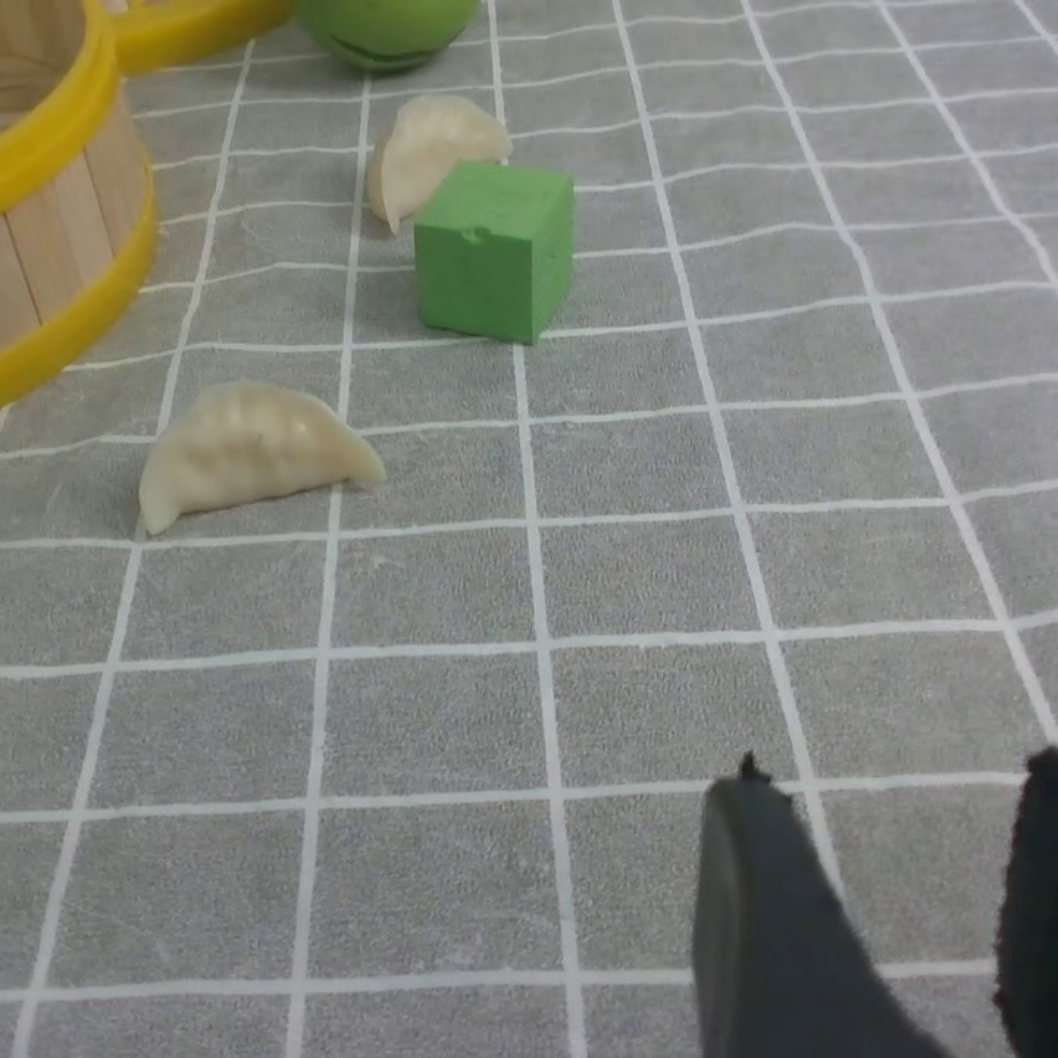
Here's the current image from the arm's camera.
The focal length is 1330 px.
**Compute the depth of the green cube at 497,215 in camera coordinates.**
Approx. 35.6 cm.

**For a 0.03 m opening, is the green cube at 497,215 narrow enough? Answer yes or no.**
No.

